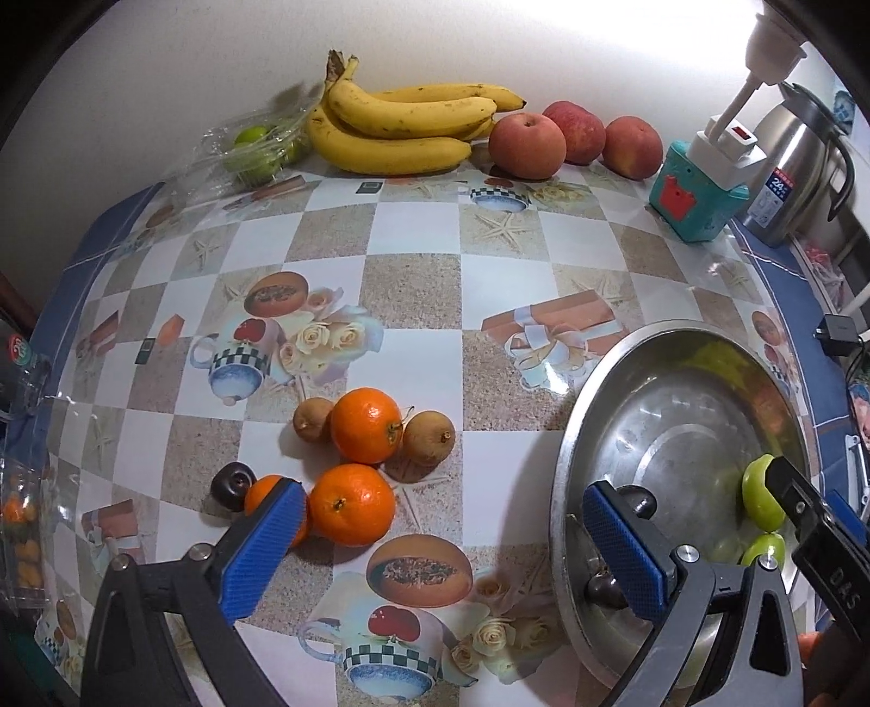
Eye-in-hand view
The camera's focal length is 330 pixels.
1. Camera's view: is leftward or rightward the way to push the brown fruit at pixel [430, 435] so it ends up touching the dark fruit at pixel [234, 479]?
leftward
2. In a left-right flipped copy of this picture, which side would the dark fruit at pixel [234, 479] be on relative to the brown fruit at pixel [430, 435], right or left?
right
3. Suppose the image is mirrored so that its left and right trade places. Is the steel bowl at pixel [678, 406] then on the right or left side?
left
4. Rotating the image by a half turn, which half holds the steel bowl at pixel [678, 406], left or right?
left
